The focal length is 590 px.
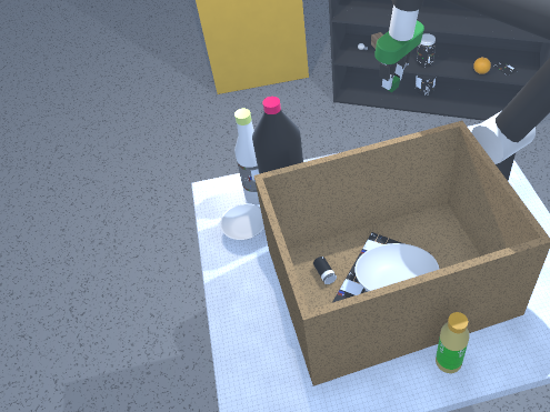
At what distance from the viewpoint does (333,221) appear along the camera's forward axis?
3.813 feet

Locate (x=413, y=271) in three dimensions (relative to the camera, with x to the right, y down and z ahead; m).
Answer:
(0.263, 0.124, 1.099)

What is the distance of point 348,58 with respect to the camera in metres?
2.450

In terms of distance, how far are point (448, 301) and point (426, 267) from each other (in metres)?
0.175

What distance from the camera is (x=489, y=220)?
40.89 inches

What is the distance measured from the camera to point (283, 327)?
1.080m

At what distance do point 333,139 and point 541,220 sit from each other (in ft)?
4.438

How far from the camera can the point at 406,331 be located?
94.9 centimetres

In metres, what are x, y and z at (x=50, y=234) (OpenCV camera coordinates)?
(-0.824, 0.105, 2.275)

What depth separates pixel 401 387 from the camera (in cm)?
97.9

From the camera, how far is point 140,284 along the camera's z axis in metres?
2.079

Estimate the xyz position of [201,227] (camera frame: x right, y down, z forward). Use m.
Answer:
(-0.152, 0.044, 1.257)

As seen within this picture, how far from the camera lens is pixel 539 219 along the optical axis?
1166mm

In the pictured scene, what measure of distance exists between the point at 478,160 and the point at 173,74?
2095 mm

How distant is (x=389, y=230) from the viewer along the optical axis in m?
1.189

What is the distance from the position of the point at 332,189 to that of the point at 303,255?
0.531 feet
